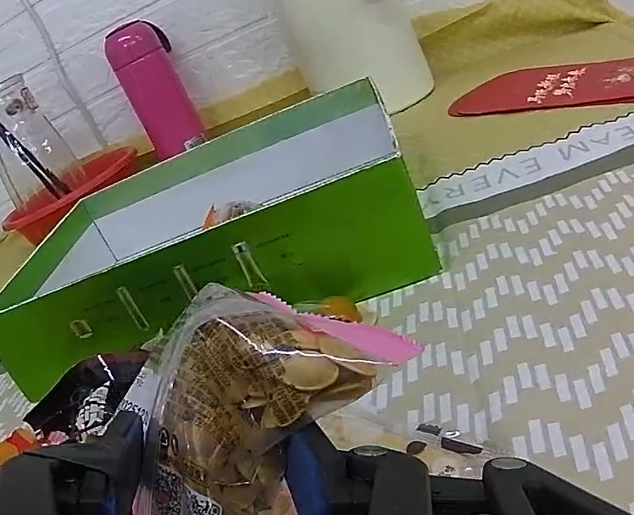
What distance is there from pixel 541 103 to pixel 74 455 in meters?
0.462

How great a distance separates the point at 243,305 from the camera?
13.4 centimetres

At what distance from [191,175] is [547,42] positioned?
40.8 cm

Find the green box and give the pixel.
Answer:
[213, 269]

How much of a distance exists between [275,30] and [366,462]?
68.1 centimetres

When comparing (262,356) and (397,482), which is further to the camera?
(262,356)

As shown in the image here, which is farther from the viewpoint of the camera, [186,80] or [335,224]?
[186,80]

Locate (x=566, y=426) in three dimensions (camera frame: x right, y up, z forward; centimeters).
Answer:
(8.9, -5.8, 20.5)

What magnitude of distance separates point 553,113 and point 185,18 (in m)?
0.452

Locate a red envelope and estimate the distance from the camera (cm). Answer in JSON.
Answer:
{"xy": [577, 83], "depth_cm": 48.0}

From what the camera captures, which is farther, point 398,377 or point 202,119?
point 202,119

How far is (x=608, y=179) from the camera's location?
33.5 cm

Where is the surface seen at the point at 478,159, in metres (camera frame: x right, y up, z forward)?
(0.116, 0.069, 0.436)

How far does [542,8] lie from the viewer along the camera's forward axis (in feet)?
2.098

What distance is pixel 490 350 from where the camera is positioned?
0.259 meters

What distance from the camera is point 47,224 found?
635 mm

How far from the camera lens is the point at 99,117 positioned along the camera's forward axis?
766 mm

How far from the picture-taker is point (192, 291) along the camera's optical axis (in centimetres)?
33.1

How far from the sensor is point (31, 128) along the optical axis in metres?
0.652
